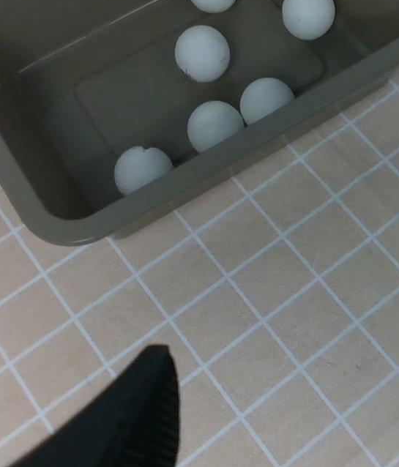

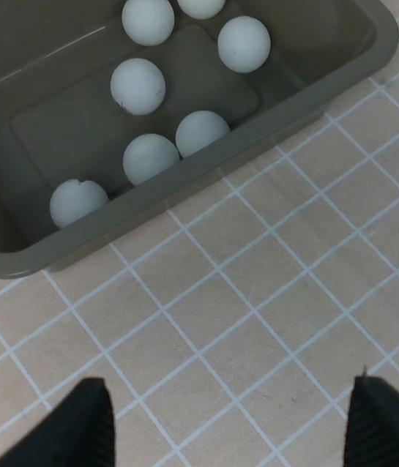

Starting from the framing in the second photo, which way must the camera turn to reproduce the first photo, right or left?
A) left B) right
A

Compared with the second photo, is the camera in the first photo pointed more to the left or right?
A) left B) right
A

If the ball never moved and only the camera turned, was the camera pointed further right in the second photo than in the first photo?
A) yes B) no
A

